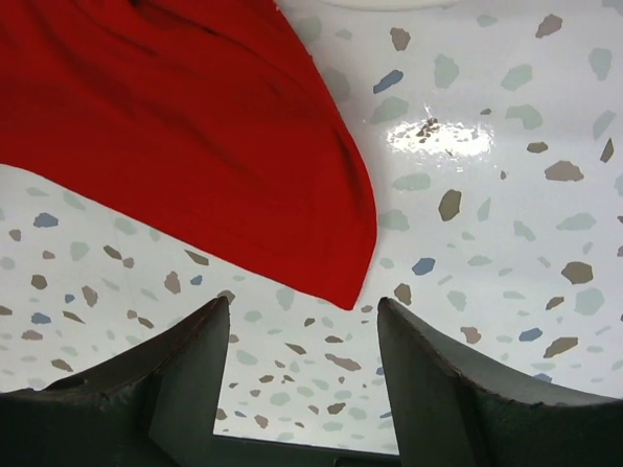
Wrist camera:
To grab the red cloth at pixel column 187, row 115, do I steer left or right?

Left

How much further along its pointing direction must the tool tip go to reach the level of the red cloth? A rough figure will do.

120 millimeters

